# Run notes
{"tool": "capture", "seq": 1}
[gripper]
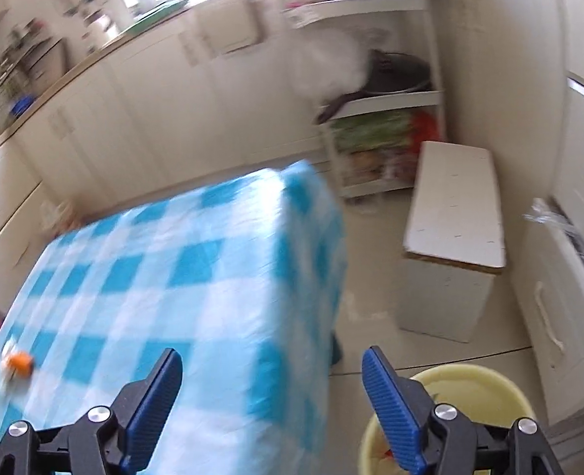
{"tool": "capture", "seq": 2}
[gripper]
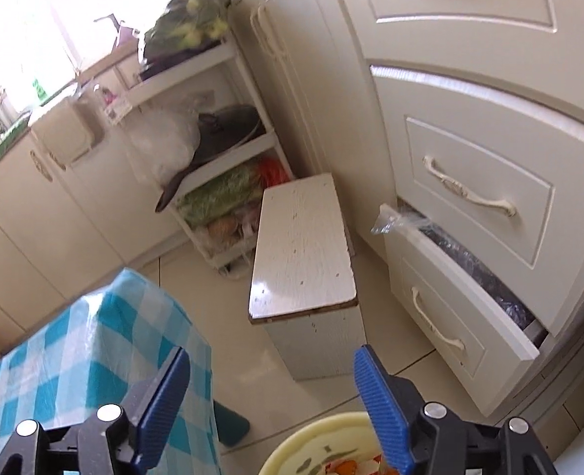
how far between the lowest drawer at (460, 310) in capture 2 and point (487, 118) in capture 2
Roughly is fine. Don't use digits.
twenty-four centimetres
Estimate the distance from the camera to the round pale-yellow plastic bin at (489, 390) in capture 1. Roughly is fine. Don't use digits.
twenty-eight centimetres
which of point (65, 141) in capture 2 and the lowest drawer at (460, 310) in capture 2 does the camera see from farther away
point (65, 141) in capture 2
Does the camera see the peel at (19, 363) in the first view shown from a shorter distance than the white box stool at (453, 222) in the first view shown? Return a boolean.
true
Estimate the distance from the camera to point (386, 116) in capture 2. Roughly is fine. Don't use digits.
thirty-eight centimetres
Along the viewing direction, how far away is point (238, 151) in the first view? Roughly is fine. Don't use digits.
one hundred fourteen centimetres
